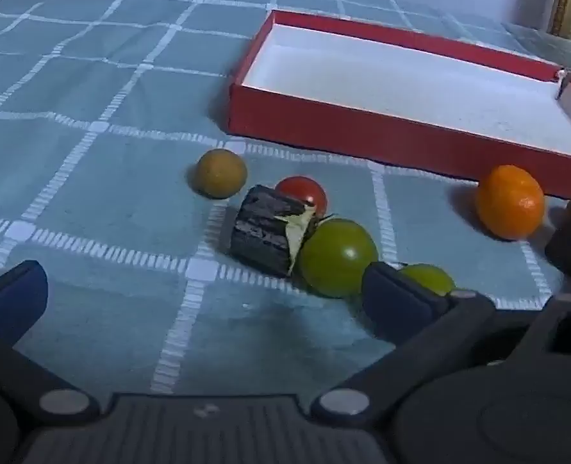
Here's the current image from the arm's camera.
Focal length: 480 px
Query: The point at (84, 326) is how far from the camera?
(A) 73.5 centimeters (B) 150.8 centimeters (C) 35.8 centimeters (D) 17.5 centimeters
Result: (D)
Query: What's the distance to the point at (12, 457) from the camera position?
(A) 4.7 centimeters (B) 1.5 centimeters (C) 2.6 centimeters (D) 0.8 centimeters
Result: (A)
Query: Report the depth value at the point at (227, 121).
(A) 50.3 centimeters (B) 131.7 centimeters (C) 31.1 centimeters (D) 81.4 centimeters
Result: (C)
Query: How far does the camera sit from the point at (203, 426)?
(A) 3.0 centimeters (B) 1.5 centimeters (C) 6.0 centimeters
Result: (C)
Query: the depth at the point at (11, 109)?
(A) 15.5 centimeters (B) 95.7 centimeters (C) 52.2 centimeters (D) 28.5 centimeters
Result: (D)
